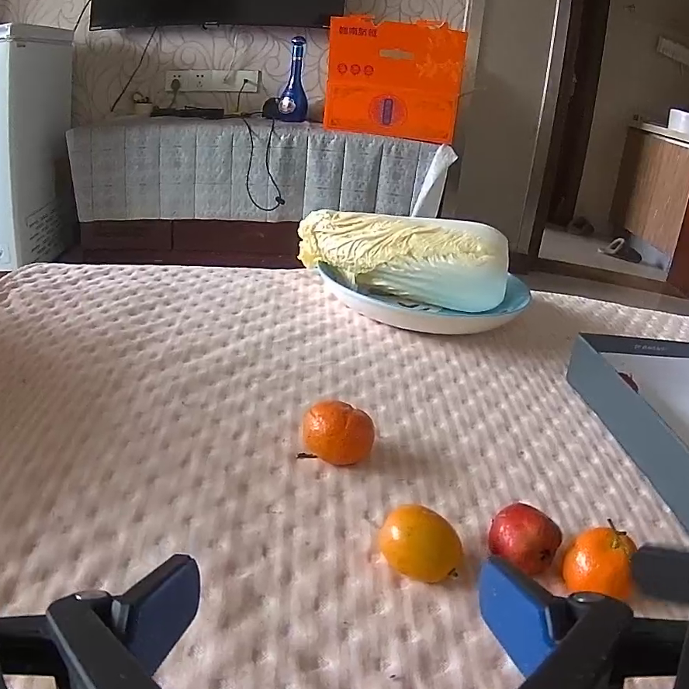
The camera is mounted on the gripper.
### Which is narrower in reality: the box located at (396, 75) or the tangerine located at (335, 429)?
the tangerine

### The red apple located at (525, 538) stays put; if you carried the tangerine located at (335, 429) there, would you move it right or left across the image?
right

### For reaching the tangerine located at (335, 429), does the red apple located at (525, 538) go up or down in the picture?
up

### In screen terms, is the tangerine located at (335, 429) up or down from the box located at (396, 75)?
down

### Would getting the red apple located at (525, 538) to the box located at (396, 75) involve moving it closer to the camera or farther from the camera?
farther

